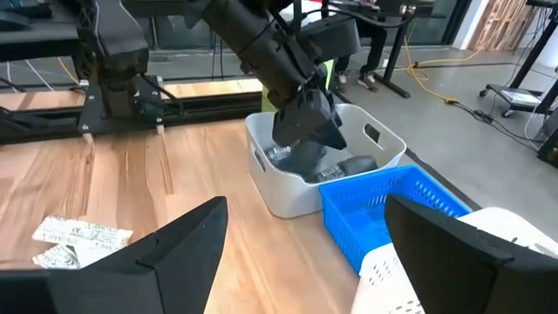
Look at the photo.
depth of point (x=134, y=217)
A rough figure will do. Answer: Estimated at 34 cm.
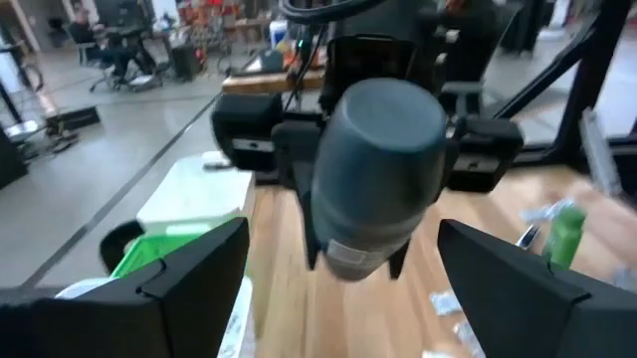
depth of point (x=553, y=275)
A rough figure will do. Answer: Estimated at 7 cm.
